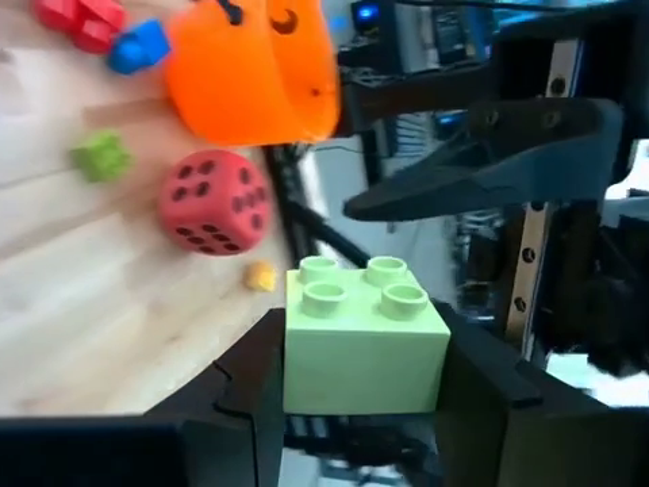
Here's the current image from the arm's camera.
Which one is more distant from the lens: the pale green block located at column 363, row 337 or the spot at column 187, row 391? pale green block located at column 363, row 337
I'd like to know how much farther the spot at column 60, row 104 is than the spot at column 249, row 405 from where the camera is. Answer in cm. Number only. 26.6
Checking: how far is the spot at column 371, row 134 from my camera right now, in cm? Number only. 103.6
